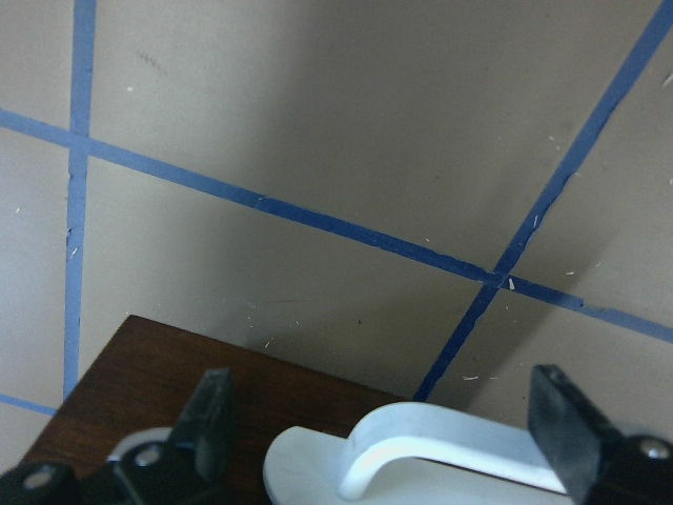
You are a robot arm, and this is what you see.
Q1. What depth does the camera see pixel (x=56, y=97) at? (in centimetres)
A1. 24.5

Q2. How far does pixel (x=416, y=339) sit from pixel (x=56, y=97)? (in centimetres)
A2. 24.1

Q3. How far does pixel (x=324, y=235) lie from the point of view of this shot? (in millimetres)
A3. 275

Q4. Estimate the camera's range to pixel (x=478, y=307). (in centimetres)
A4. 29.4

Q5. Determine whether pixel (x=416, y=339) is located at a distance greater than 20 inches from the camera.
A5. no

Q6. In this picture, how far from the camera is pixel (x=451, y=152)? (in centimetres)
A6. 24.4

